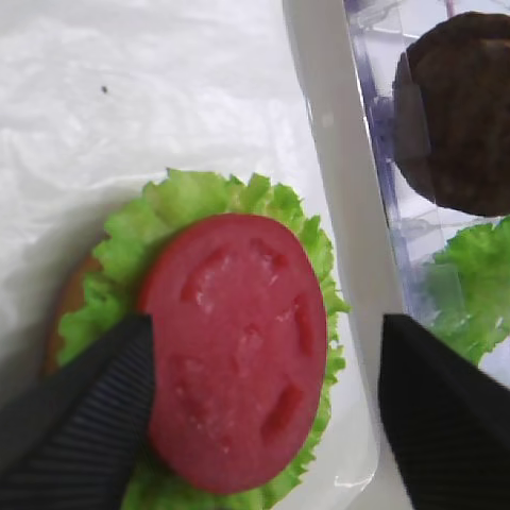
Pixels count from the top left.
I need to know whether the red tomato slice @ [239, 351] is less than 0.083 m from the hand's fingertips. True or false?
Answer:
True
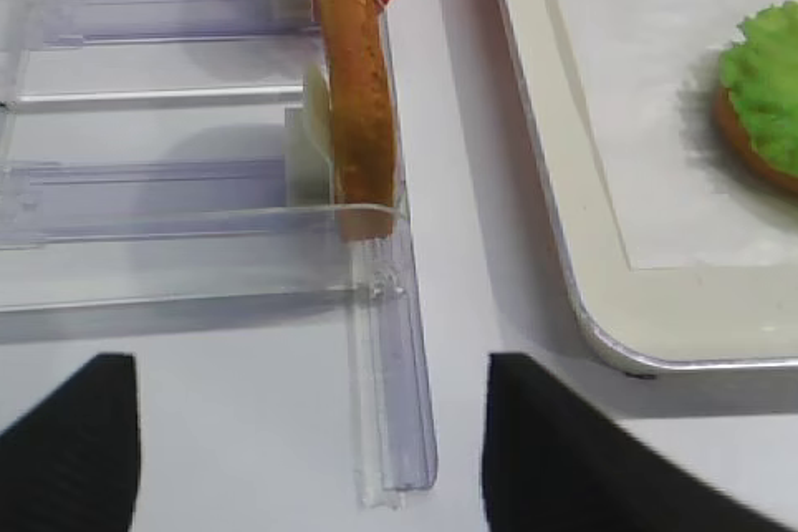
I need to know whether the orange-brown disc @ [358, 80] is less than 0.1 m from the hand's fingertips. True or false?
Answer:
False
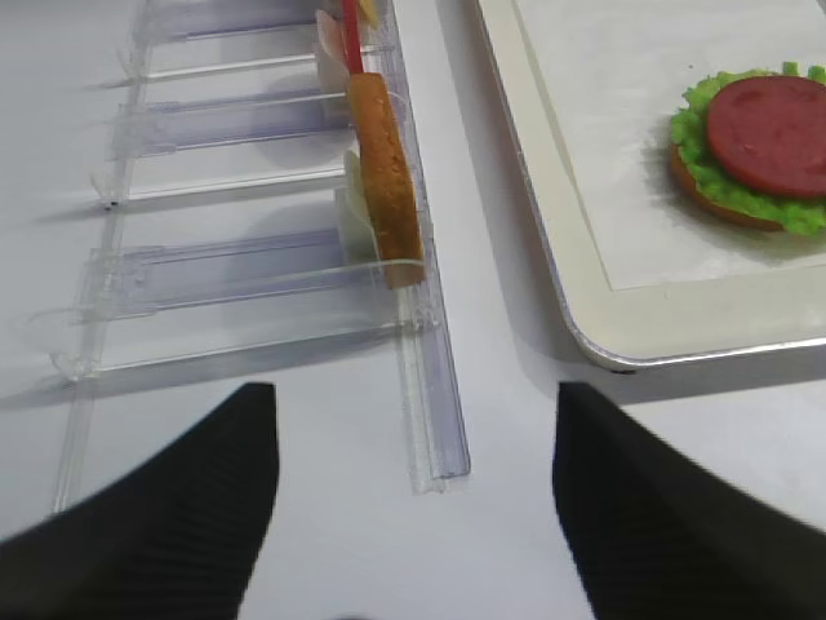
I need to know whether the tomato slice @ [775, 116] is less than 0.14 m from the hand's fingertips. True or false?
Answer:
False
